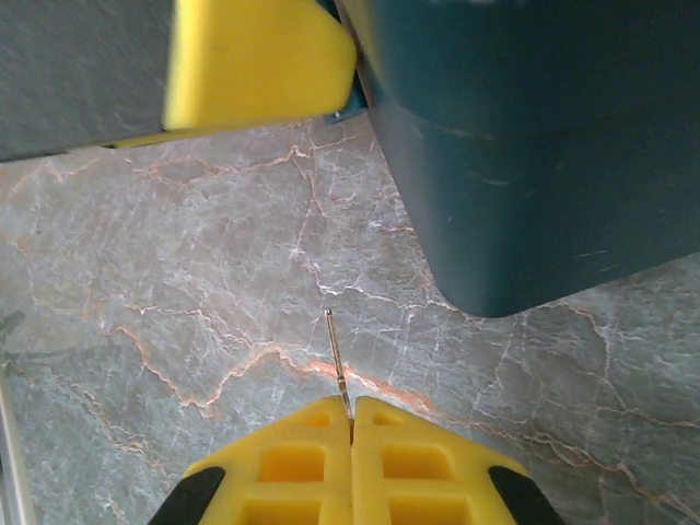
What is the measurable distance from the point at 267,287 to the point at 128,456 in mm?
109

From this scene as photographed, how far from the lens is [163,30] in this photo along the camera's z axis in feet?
0.222

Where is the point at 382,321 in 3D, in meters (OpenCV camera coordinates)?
(0.010, 0.022, 0.151)

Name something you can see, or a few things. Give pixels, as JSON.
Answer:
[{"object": "key", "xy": [338, 366]}]

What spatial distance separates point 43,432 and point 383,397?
9.12 inches

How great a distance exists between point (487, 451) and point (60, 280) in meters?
0.330

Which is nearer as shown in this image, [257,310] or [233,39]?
[233,39]

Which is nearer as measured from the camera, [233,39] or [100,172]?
[233,39]

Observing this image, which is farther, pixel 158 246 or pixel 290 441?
pixel 158 246

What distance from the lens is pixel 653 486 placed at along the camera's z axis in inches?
3.86

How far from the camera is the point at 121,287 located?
0.254m

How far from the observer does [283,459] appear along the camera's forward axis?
0.073 meters

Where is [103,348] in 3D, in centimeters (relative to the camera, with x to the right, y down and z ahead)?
(-14.5, 5.2, 24.5)

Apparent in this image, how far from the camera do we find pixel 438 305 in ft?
0.463

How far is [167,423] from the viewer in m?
0.195

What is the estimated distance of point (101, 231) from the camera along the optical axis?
291 mm

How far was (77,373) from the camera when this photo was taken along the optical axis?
25.2 cm
